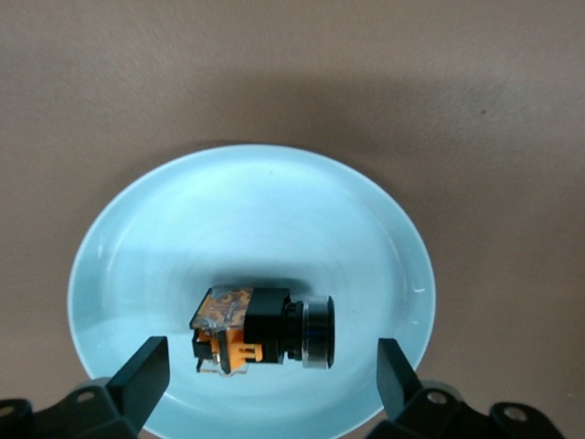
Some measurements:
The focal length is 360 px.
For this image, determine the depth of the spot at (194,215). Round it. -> about 7 in
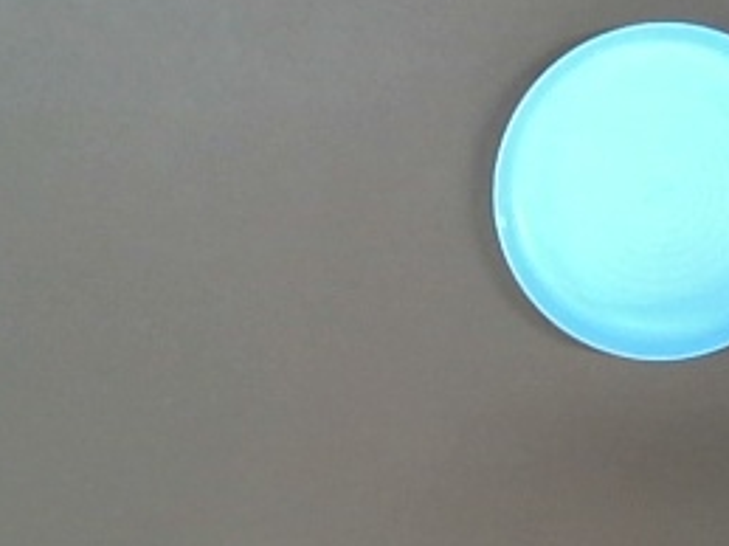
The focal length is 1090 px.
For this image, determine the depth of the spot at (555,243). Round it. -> about 24 in
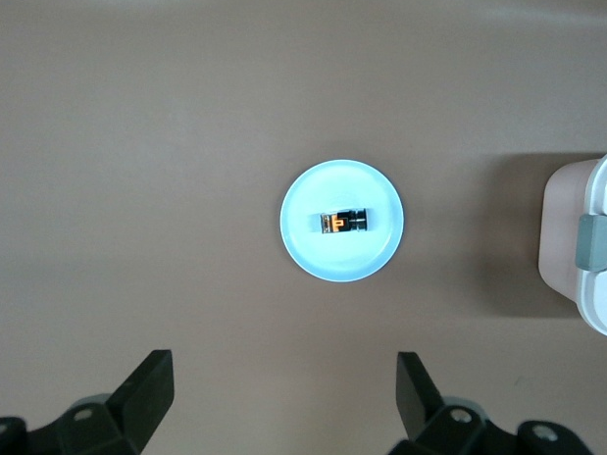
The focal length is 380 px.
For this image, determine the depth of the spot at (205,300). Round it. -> about 24 in
